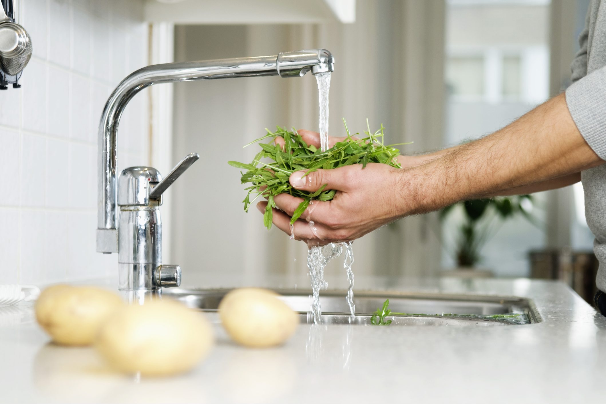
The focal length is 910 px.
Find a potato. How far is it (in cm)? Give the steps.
Position in the image: (156, 338)
Edge pixels: (95, 343), (211, 334)
Size in the image = sqrt((211 - 95)^2 + (343 - 334)^2) = 116 px
Real size: about 9.4 cm
Distance from the camera = focal length * real size / size in the image = 910 * 9.4 / 116 = 73.7 cm
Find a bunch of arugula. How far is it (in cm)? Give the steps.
Position in the image: (306, 163)
Edge pixels: (242, 182), (408, 143)
Size in the image = sqrt((408 - 242)^2 + (182 - 143)^2) = 171 px
Real size: about 20.3 cm
Distance from the camera = focal length * real size / size in the image = 910 * 20.3 / 171 = 108.0 cm
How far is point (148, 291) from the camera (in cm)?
111.0
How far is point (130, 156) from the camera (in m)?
1.596
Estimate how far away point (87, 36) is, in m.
1.427
